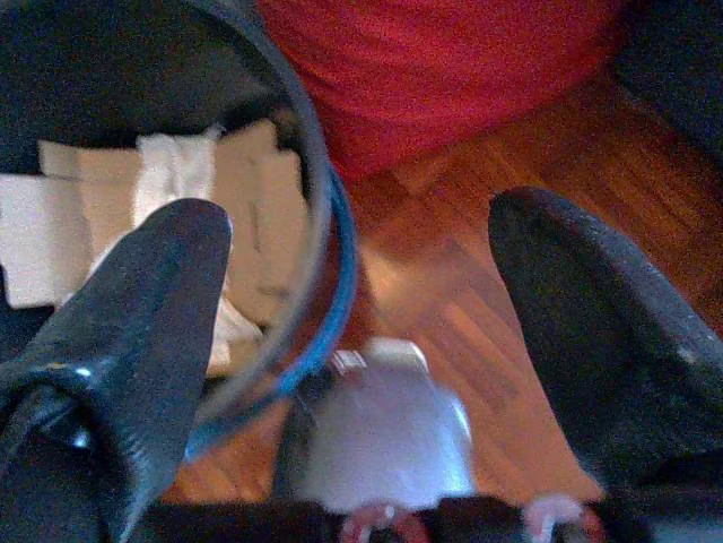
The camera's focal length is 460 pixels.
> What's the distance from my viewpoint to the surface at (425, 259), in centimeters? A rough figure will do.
about 47 centimeters
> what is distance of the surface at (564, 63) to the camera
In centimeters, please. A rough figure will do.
about 41 centimeters
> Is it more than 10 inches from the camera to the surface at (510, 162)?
yep
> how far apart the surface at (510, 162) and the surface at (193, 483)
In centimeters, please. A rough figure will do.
about 47 centimeters
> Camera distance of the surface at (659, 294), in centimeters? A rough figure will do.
about 6 centimeters
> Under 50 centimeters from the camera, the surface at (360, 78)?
yep
